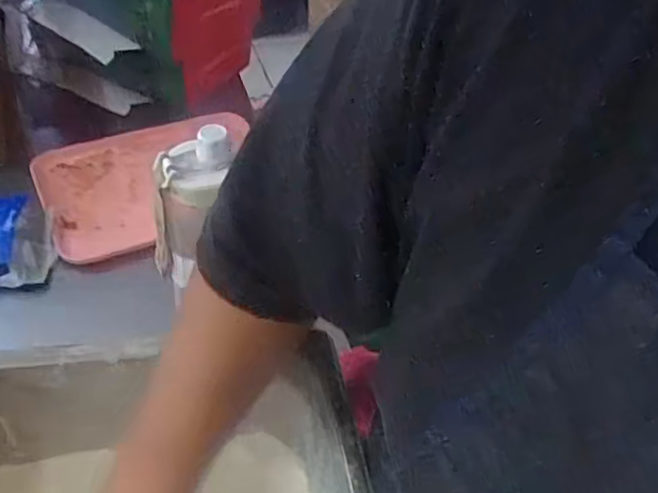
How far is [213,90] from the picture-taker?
1.012m

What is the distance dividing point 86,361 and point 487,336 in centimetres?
32.6

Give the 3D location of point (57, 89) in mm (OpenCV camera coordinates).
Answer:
(-417, -240, 939)

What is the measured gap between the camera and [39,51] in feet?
3.142

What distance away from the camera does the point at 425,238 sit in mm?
269

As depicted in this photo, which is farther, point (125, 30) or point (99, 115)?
point (99, 115)

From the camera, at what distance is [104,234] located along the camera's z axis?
743 mm

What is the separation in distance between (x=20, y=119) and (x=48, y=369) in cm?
55.5

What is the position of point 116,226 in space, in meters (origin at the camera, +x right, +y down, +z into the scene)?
(-0.262, -0.024, 0.757)

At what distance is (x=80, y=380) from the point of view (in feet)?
1.516

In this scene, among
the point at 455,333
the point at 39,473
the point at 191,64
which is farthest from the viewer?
the point at 191,64

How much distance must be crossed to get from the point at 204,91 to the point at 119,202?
0.299 meters

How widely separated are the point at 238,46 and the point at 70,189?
1.153 feet

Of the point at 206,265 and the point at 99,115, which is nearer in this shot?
the point at 206,265

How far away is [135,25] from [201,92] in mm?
194

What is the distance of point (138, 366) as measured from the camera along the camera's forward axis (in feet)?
1.526

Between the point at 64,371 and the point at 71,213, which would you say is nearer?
the point at 64,371

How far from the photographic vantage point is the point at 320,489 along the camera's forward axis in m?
0.481

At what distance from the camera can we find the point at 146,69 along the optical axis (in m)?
0.896

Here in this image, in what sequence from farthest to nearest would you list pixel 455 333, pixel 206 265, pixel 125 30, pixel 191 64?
pixel 191 64
pixel 125 30
pixel 206 265
pixel 455 333

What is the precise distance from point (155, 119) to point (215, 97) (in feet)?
0.351

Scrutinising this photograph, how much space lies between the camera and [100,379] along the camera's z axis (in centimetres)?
46.7

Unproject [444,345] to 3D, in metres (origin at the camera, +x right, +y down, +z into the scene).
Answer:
(0.045, 0.039, 0.254)
